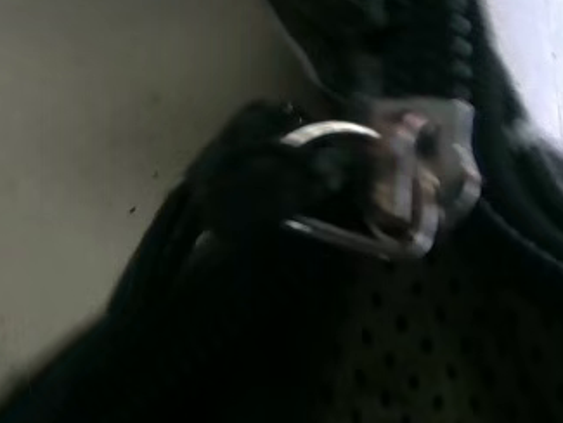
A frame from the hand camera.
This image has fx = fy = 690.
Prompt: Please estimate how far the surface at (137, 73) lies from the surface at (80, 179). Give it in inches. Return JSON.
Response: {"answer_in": 0.9}

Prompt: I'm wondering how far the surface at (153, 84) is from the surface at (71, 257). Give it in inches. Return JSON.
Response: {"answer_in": 1.3}

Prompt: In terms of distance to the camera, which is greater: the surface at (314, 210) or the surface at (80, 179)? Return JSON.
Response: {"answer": "surface at (80, 179)"}

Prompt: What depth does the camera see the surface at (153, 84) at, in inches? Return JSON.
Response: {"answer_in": 4.9}

